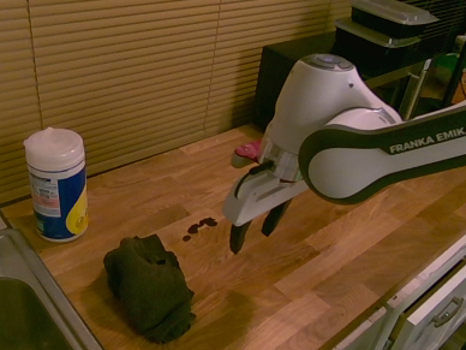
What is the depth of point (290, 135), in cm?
67.4
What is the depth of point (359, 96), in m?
0.624
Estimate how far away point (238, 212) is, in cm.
70.7
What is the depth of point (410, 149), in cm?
51.8
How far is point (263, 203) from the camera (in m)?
0.734
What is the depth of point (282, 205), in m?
0.825
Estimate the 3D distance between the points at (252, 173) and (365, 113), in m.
0.170
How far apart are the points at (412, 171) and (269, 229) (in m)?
0.368
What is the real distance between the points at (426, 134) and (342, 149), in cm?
8.8
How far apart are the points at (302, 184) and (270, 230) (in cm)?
11.5
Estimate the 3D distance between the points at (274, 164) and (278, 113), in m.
0.074
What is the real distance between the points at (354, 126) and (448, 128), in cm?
10.4
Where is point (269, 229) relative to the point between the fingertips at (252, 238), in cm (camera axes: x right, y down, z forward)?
3.3, -1.5, 1.9
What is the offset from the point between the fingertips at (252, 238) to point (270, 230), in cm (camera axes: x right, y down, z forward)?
3.5, -1.3, 1.7
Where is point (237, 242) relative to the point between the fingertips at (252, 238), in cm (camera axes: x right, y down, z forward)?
-3.2, 0.0, -4.2
